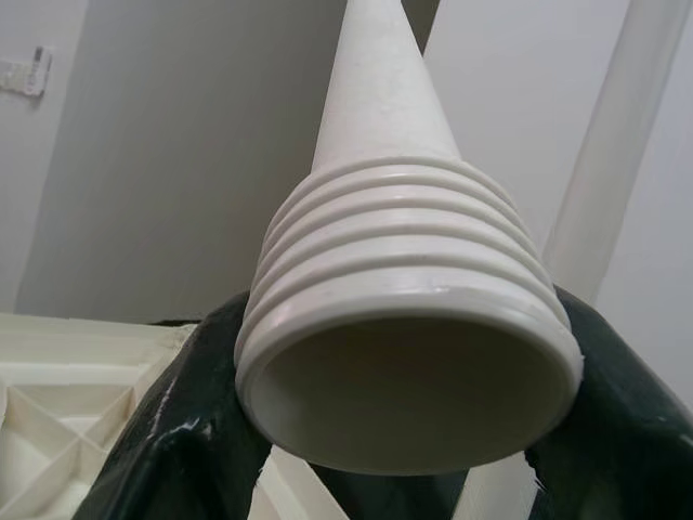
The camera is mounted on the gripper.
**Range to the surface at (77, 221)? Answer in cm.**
86.2

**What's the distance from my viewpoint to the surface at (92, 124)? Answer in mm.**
858

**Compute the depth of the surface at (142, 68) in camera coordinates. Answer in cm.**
87.1

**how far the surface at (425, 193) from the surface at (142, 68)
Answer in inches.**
38.5

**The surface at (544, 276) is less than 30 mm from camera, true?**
no

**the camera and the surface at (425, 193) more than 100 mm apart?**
no

